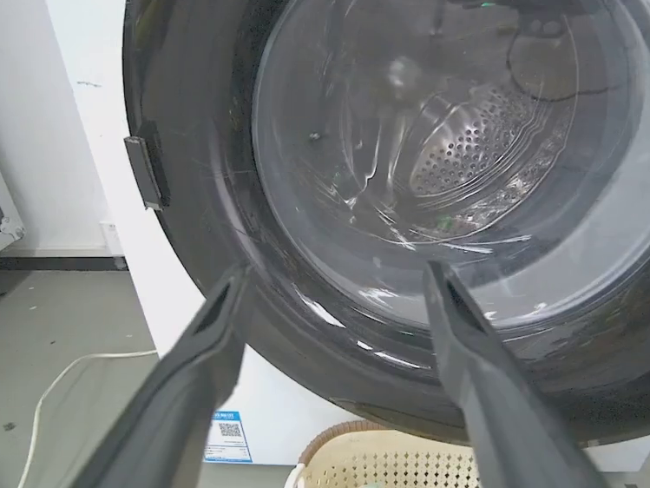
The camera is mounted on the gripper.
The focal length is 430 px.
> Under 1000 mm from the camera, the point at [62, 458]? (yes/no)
yes
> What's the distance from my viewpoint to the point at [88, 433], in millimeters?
approx. 698 mm
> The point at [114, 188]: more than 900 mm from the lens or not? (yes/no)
no
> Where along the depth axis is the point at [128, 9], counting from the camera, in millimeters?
approx. 293 mm
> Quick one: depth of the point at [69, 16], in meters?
approx. 0.329 m
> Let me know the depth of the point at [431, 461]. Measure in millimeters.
approx. 498 mm
